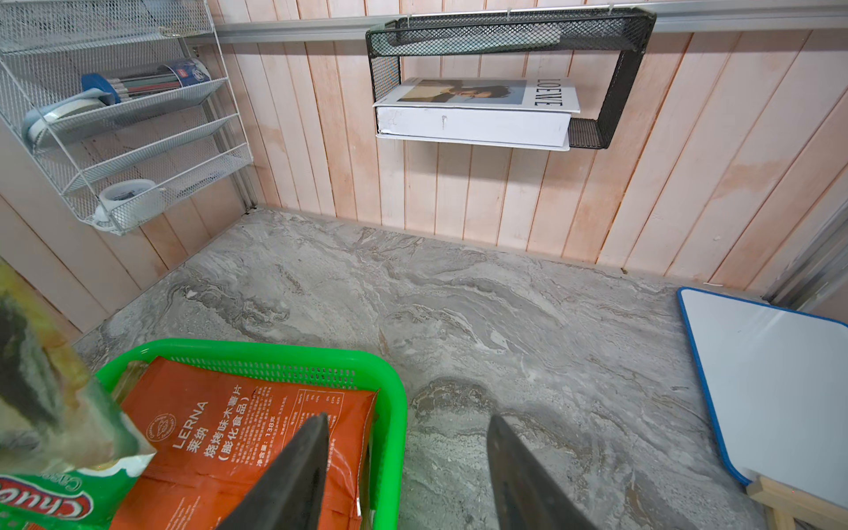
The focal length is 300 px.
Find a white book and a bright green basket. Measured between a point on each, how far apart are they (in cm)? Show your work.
White book: pixel (513, 113), depth ≈ 38.1 cm
Bright green basket: pixel (340, 369), depth ≈ 35.8 cm
Difference across the image ≈ 37.0 cm
Depth difference = 38.1 - 35.8 = 2.3 cm
Straight-line distance = √(difference across the image² + depth difference²) = √(37.0² + 2.3²) = 37.1 cm
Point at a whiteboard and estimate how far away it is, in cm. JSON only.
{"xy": [755, 383], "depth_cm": 39.2}
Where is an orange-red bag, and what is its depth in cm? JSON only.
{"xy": [219, 422], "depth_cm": 33.9}
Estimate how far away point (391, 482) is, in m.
0.261
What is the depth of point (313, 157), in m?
0.736
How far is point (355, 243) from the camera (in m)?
0.700
